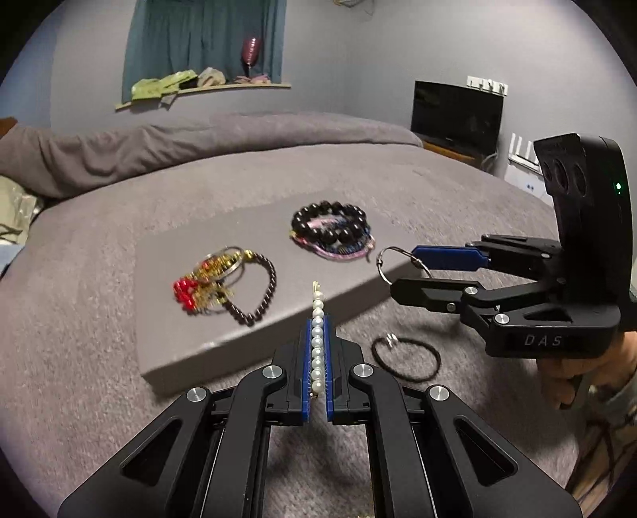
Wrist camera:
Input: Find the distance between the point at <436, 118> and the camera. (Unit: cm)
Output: approx. 142.1 cm
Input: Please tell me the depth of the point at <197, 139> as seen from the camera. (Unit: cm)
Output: approx. 63.4 cm
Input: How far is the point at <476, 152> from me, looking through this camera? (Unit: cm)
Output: approx. 126.9 cm
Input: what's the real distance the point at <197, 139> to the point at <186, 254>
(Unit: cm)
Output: approx. 61.9 cm
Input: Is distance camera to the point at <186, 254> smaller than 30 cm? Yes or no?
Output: yes
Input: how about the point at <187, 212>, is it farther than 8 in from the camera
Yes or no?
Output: yes
